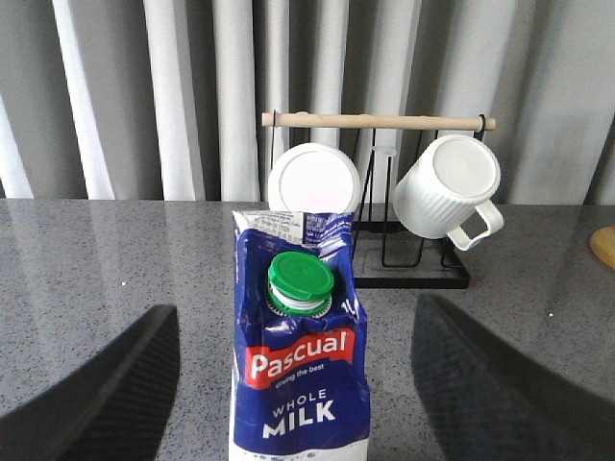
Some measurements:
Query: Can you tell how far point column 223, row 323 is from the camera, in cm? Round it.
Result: 46 cm
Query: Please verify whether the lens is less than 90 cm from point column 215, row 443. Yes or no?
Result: Yes
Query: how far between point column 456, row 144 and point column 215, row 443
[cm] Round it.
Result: 33 cm
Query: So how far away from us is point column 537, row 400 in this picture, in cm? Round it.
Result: 7 cm
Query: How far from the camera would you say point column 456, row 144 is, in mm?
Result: 459 mm
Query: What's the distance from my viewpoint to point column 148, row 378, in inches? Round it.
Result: 4 in
